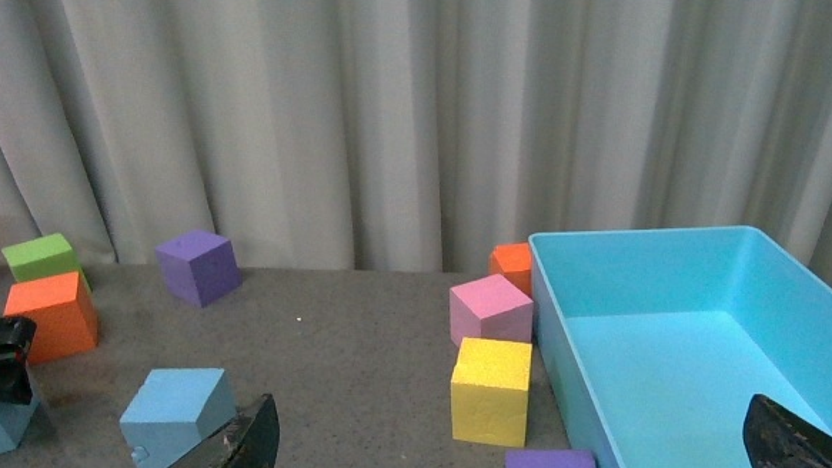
how far forward along the tool axis is the yellow cube at (491, 374) relative to the finger tips
about 27 centimetres

